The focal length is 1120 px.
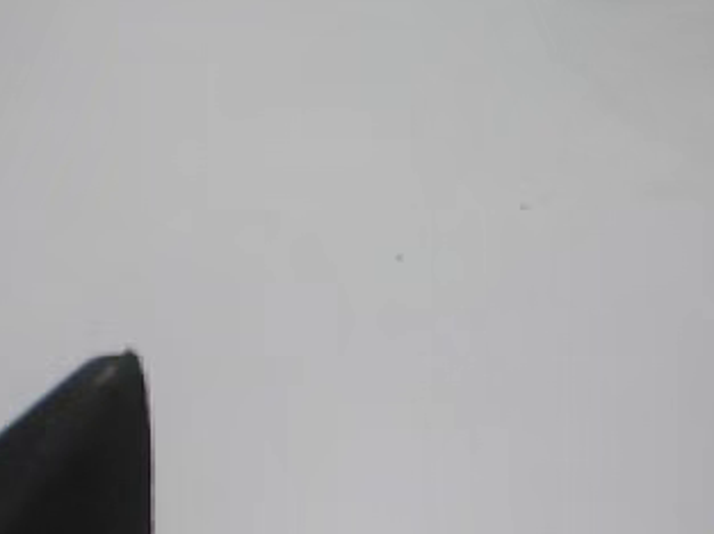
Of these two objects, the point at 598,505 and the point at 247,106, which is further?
the point at 247,106

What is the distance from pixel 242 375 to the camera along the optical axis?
0.432 metres

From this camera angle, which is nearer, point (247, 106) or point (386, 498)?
point (386, 498)

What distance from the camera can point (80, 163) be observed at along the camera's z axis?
1.657ft

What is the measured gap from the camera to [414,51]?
0.532m

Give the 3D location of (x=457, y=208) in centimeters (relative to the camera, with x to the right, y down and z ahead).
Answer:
(4.2, -2.4, 47.0)

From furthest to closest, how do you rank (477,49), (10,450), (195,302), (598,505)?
(477,49) > (195,302) > (598,505) > (10,450)

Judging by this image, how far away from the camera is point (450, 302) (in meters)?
0.442

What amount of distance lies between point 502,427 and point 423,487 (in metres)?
0.036

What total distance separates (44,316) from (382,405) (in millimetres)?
142

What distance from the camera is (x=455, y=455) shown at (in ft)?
1.324

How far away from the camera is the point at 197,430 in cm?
41.9

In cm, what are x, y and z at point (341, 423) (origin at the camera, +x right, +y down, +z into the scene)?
(-0.5, 5.6, 41.5)

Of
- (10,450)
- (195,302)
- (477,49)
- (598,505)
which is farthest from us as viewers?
(477,49)

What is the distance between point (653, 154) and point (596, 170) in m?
0.027

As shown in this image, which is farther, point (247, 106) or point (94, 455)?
point (247, 106)

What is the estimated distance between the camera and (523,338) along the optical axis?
429 mm

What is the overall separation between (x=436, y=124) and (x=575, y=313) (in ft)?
0.384

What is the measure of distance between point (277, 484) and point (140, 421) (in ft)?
0.953

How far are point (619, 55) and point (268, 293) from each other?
205 millimetres

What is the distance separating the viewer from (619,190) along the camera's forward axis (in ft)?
1.537

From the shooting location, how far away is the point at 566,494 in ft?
1.283

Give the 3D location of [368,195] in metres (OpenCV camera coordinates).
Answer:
(0.005, -0.031, 0.480)
